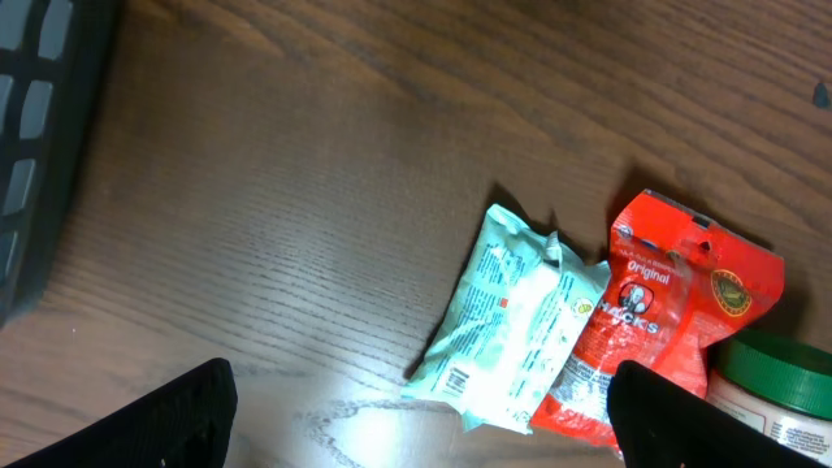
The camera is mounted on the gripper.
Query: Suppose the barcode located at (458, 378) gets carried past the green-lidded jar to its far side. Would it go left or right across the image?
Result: Right.
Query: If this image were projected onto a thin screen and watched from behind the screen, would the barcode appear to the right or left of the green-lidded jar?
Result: Right.
